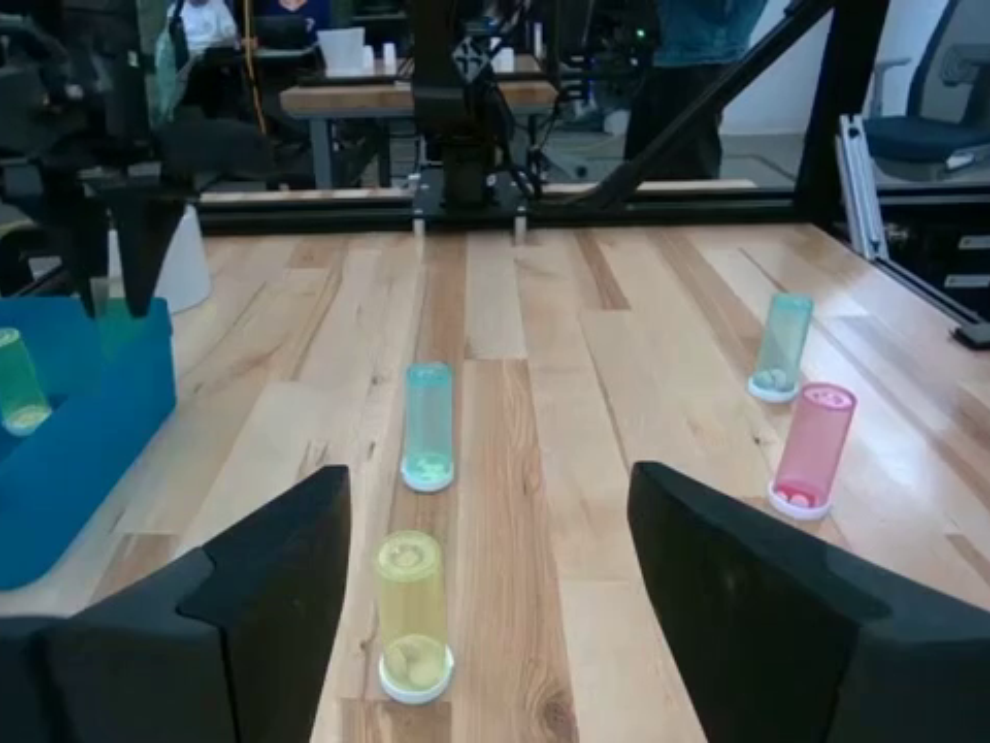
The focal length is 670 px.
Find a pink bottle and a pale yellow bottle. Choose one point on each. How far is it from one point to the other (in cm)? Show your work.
Pink bottle: at (828, 403), depth: about 29.6 cm
Pale yellow bottle: at (411, 568), depth: about 22.0 cm
Gap across the image: about 19.0 cm
Depth gap = 29.6 - 22.0 = 7.6 cm
Straight-line distance = sqrt(gap across the image^2 + depth gap^2) = sqrt(19.0^2 + 7.6^2) = 20.5 cm
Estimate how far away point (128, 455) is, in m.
0.370
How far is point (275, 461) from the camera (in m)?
0.375
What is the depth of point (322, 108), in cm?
199.3
